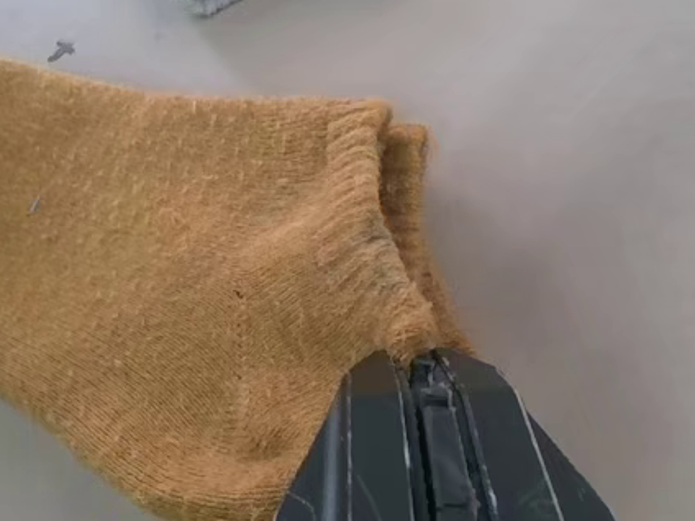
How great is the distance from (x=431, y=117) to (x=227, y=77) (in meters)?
0.060

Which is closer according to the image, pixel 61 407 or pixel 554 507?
pixel 554 507

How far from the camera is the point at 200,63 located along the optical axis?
0.613ft

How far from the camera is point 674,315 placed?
0.133 metres

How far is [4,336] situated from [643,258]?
0.451ft

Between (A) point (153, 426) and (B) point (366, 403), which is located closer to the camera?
(B) point (366, 403)

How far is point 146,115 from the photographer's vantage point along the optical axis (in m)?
0.149

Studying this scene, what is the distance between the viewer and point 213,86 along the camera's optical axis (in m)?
0.183

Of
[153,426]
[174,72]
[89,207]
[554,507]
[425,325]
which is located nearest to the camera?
[554,507]

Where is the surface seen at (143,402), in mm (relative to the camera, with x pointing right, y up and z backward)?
(-38, -26, -118)

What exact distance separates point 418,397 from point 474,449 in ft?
0.036

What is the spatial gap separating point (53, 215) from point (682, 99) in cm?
14.7

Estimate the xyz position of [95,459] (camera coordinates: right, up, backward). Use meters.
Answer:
(-0.046, -0.036, -0.115)

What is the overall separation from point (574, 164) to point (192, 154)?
0.086m

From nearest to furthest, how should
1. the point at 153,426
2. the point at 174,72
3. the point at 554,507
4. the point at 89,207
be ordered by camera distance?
1. the point at 554,507
2. the point at 153,426
3. the point at 89,207
4. the point at 174,72

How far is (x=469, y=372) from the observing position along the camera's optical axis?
0.259 ft

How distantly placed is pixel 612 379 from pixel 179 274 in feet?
0.295

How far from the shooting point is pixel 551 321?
13.7cm

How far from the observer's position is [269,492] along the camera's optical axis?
0.098 m

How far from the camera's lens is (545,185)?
5.88 inches

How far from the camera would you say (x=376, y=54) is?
0.570ft

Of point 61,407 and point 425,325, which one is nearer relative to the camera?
point 425,325

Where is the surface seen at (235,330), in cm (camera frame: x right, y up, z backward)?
(-2.0, -1.3, -11.7)
